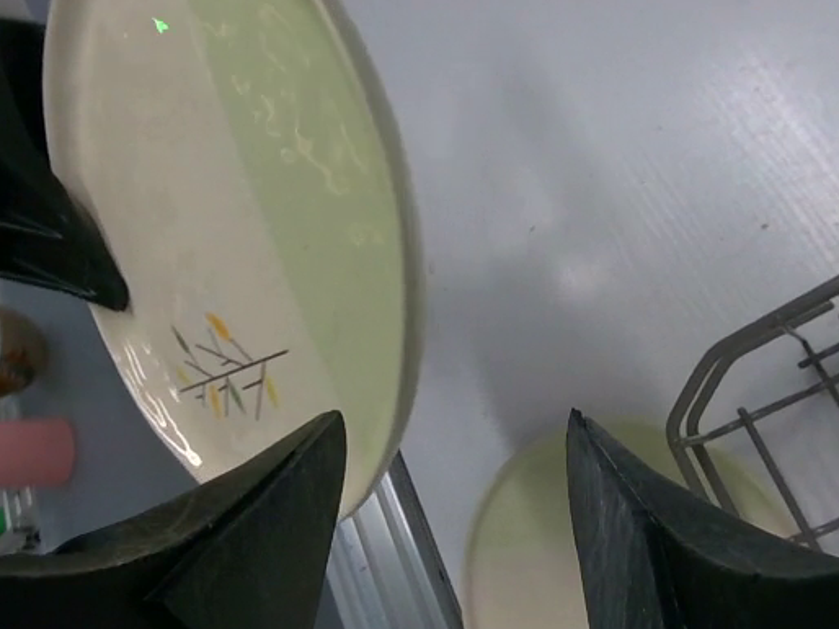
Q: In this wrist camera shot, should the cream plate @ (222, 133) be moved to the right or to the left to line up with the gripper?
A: Right.
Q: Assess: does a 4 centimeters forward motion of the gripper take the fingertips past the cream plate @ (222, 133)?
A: No.
